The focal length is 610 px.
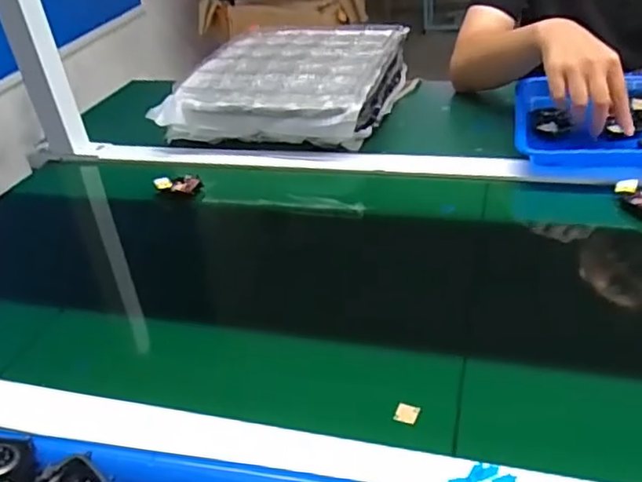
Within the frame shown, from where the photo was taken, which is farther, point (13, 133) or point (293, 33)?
point (13, 133)

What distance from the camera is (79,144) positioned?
2.803ft

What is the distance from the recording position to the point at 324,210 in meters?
0.828

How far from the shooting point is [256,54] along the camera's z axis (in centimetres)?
89.8

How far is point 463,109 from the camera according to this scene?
931 millimetres

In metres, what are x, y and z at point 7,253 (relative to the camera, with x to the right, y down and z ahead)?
(-0.424, 0.016, 0.828)

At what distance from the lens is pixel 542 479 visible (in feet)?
1.267

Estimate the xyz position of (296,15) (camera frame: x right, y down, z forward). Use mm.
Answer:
(-78, -709, 1925)

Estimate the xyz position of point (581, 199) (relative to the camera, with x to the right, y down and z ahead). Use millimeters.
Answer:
(284, -45, 666)

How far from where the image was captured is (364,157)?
30.56 inches

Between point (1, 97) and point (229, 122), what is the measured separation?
2.868 feet

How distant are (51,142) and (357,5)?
4.368 feet

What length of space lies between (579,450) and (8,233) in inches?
28.88

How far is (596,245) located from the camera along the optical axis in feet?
3.411

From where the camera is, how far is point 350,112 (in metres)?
0.749

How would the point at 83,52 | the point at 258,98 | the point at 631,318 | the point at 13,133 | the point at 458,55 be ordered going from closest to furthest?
the point at 258,98 < the point at 458,55 < the point at 631,318 < the point at 13,133 < the point at 83,52

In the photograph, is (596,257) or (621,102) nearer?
(621,102)

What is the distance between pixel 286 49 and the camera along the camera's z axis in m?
0.904

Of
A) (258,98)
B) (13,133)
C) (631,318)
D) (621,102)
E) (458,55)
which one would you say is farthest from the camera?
(13,133)

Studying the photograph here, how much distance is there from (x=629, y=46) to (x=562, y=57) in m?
0.339

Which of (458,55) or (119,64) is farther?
(119,64)

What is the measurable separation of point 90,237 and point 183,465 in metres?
0.608

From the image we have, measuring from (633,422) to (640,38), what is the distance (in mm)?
687
